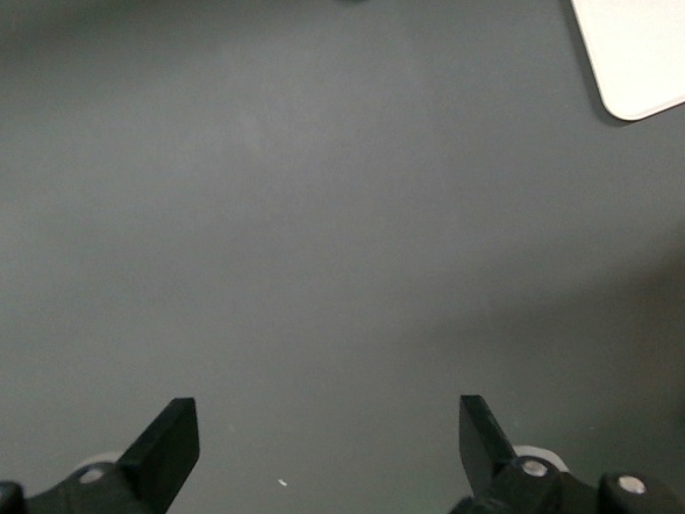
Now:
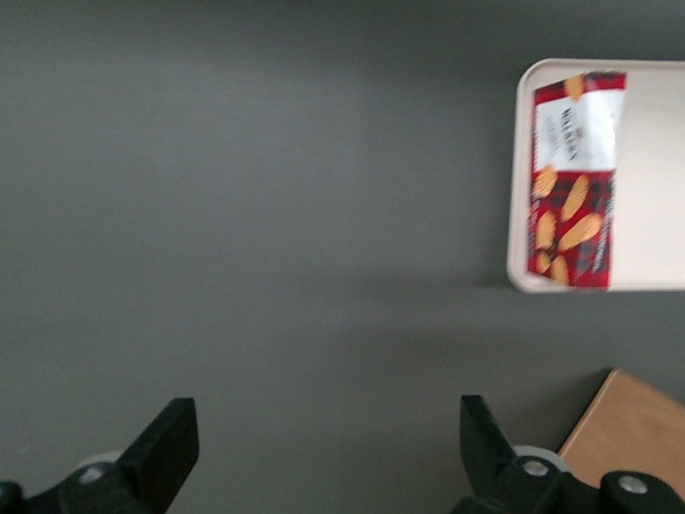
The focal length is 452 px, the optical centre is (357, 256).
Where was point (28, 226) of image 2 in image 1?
[168, 235]
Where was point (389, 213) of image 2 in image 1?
[464, 98]
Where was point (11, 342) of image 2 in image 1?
[189, 337]
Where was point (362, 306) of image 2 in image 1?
[471, 197]
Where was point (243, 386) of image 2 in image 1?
[390, 311]
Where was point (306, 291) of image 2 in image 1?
[414, 202]
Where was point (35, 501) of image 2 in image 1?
on the gripper
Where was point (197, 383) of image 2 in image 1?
[348, 322]
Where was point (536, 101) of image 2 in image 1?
out of view
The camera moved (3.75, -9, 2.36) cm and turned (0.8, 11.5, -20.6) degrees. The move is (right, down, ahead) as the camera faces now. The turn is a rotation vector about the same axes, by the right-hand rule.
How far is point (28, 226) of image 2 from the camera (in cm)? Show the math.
Same point in image 1: (168, 235)
Lens distortion: small
Without the rotation = (168, 235) rotated by (-0.8, -11.5, 20.6) degrees = (74, 150)
Disparity in y = 150 - 226 = -76 px
Pixels from centre = 150 - 256 = -106 px
Depth = (focal length · move down - pixels from centre · move ahead) / disparity = (452 · (-9) - (-106) · 2.36) / (-76) = (-4068 - (-250.16)) / (-76) = -3817.84 / (-76) = 50.2 cm
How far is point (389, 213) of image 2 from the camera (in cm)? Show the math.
Same point in image 1: (464, 98)
Lens distortion: small
Without the rotation = (464, 98) rotated by (-0.8, -11.5, 20.6) degrees = (418, 141)
Disparity in y = 141 - 213 = -72 px
Pixels from centre = 141 - 256 = -115 px
Depth = (focal length · move down - pixels from centre · move ahead) / disparity = (452 · (-9) - (-115) · 2.36) / (-72) = (-4068 - (-271.4)) / (-72) = -3796.6 / (-72) = 52.7 cm
